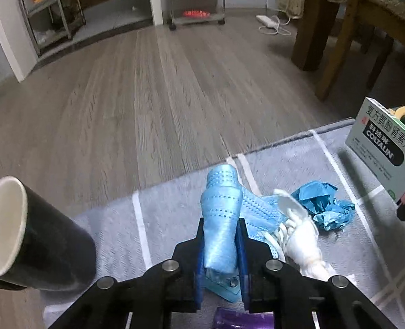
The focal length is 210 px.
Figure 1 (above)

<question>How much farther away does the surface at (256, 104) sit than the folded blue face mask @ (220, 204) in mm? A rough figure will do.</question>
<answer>532 millimetres</answer>
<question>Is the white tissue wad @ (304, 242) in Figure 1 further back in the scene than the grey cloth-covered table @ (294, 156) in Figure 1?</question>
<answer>no</answer>
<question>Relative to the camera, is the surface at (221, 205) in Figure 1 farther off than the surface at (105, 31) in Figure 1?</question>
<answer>no</answer>
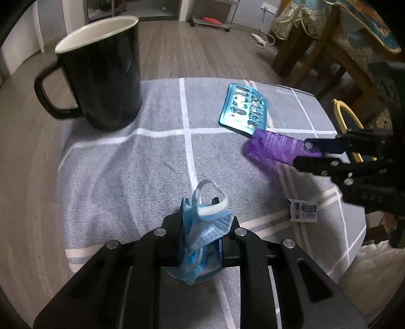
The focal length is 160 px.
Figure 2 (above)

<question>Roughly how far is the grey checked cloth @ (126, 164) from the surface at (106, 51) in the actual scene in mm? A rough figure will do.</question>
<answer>112 millimetres</answer>
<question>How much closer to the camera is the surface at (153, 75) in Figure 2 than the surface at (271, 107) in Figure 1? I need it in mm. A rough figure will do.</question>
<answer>97 millimetres</answer>
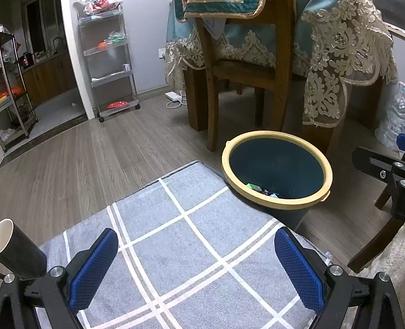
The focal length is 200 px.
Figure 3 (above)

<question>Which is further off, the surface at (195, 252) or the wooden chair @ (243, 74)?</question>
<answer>the wooden chair @ (243, 74)</answer>
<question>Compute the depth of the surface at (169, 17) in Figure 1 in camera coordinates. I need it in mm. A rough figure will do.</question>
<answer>1106 millimetres</answer>
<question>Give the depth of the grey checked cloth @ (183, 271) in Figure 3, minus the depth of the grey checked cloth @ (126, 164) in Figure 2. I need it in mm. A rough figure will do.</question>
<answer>118 millimetres</answer>
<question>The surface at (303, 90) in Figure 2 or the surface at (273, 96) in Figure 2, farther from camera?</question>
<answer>the surface at (303, 90) in Figure 2</answer>
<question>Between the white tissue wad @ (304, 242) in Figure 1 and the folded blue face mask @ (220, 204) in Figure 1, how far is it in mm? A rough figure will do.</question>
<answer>96 millimetres</answer>
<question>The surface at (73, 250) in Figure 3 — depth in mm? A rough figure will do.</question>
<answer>286 millimetres</answer>
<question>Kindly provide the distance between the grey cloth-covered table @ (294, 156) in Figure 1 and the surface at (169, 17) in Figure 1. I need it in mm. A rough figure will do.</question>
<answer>1313 millimetres</answer>
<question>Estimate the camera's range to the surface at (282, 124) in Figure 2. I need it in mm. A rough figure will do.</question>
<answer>227 millimetres</answer>
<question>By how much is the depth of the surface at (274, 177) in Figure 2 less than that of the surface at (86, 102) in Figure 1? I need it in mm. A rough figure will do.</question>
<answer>547 millimetres</answer>
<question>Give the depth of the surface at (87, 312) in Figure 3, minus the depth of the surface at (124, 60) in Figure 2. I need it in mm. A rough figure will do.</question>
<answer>101 millimetres</answer>
